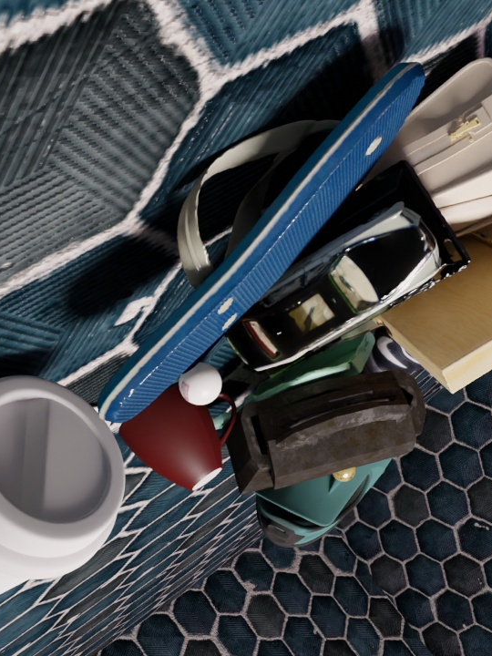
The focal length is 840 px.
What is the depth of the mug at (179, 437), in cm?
83.0
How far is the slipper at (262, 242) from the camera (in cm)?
53.3
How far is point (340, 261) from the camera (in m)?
0.568
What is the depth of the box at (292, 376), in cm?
94.2
